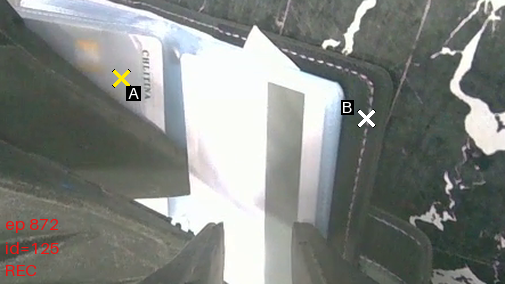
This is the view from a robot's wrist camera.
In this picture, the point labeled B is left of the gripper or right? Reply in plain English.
right
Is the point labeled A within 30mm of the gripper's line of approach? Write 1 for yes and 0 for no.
0
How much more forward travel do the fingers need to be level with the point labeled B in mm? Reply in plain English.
Looks like 11mm.
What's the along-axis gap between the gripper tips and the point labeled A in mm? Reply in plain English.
The point labeled A is 51mm ahead.
